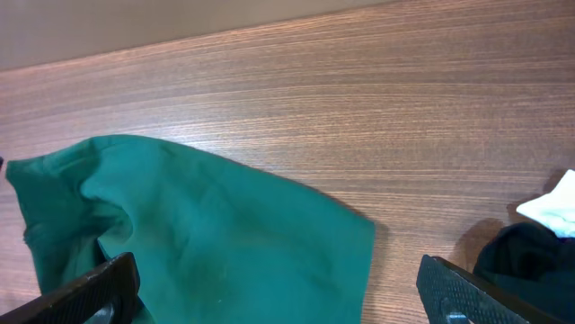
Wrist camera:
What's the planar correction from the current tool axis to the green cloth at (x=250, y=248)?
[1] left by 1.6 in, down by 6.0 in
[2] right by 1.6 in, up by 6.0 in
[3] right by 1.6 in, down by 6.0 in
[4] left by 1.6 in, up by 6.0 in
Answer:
1
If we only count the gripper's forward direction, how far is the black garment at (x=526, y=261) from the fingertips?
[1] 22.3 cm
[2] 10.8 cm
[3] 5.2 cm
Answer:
2
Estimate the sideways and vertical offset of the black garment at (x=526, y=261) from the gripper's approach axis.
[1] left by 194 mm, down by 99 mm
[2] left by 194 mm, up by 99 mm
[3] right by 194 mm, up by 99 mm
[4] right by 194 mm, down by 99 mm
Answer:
4
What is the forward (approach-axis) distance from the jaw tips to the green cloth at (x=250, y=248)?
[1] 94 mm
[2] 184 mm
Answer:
2
